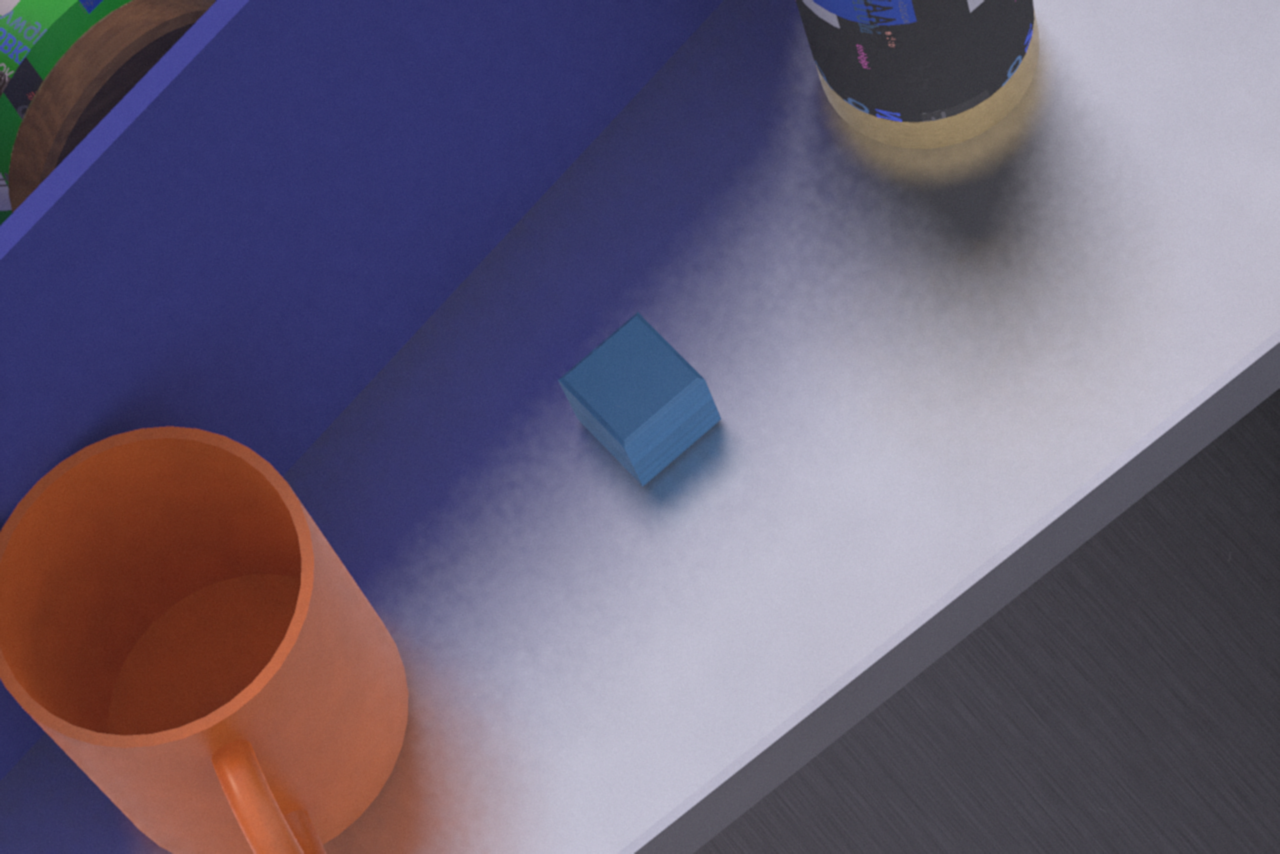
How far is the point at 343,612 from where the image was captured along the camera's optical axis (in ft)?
3.139

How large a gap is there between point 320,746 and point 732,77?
226 millimetres

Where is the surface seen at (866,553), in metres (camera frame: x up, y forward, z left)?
(-0.032, 1.007, -0.057)

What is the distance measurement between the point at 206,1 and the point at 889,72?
0.584ft

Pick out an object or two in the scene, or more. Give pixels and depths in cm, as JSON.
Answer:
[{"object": "cube", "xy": [640, 399], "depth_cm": 100.7}]

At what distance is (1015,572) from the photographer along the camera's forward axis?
3.321ft

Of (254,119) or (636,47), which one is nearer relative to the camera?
(254,119)

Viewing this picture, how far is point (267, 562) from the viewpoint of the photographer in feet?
3.360

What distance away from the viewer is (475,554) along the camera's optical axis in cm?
102.8

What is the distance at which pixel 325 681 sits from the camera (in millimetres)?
949

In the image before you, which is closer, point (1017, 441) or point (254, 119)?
point (254, 119)

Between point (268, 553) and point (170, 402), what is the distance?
56 millimetres

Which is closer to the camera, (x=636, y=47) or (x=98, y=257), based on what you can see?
(x=98, y=257)

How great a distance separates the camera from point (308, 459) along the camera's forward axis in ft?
3.439

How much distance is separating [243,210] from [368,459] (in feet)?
0.360

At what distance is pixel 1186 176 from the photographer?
3.390 ft

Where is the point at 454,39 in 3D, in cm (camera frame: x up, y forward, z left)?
(9.6, 98.5, 4.6)

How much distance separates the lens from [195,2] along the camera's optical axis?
103.0 centimetres
